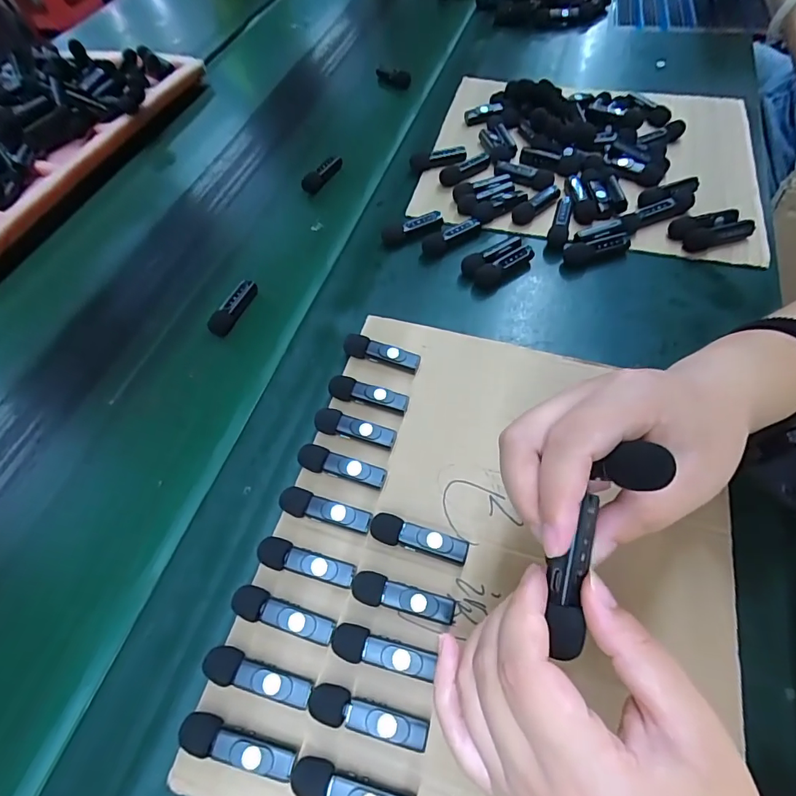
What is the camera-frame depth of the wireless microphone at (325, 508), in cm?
31.8
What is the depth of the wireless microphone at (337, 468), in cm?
33.3
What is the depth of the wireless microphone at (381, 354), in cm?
38.3
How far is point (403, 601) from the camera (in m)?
0.279
